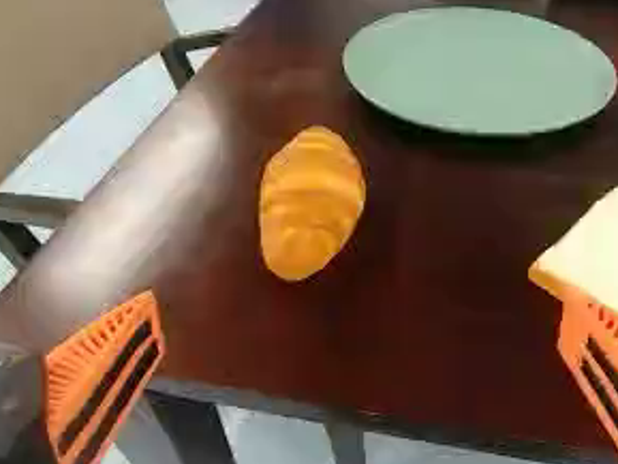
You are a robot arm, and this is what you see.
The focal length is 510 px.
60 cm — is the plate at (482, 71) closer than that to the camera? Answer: Yes
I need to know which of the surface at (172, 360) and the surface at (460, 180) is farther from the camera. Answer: The surface at (460, 180)
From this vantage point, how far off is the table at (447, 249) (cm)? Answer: 31.8 cm
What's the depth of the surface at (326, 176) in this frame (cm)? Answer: 31.3 cm
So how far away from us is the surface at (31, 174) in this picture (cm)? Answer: 167.7 cm
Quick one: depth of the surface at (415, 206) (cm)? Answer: 34.9 cm
